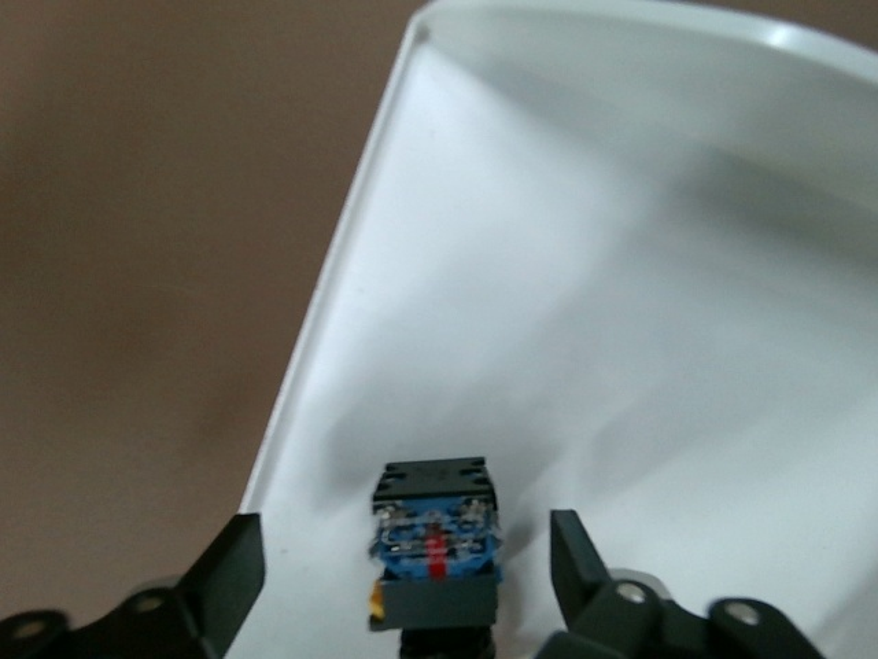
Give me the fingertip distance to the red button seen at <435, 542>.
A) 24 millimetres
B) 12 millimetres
B) 12 millimetres

